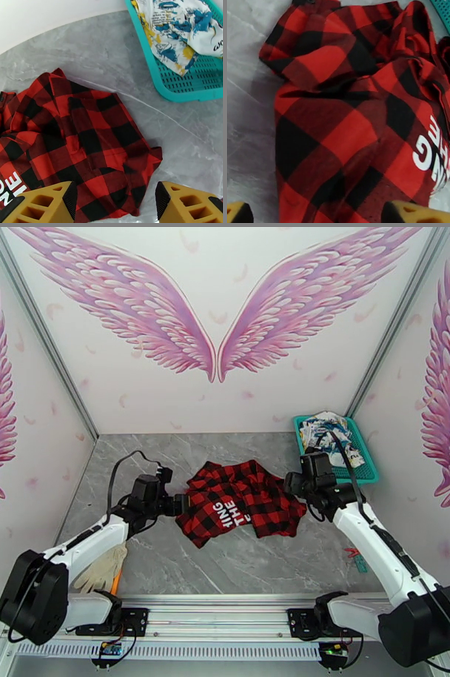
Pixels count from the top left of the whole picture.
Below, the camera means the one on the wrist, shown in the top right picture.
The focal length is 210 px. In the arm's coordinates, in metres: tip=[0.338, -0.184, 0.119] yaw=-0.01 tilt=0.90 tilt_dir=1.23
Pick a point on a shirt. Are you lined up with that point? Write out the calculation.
Shirt: at (348, 125)
Spot straight below the gripper: (289, 201)
Gap right in the picture ≈ 0.038 m
Gap up in the picture ≈ 0.055 m
Picture right, in the arm's axes = (cos(yaw), sin(yaw)) = (cos(-0.01), sin(-0.01)) = (1.000, -0.010)
Picture up, in the arm's axes = (-sin(yaw), cos(yaw)) = (0.010, 1.000)
Move = gap right · picture right + gap up · picture up = 0.038 · (1.000, -0.010) + 0.055 · (0.010, 1.000) = (0.039, 0.055) m
Goal = tip + move = (0.338, -0.184) + (0.039, 0.055) = (0.377, -0.129) m
Length of the move = √(0.039² + 0.055²) = 0.067 m
Lined up (within 0.02 m)? 0.067 ≥ 0.02, so no
